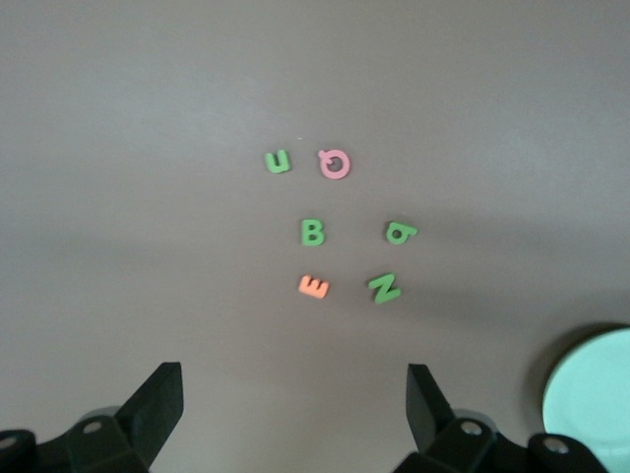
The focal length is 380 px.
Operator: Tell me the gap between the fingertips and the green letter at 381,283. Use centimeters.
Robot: 30.5
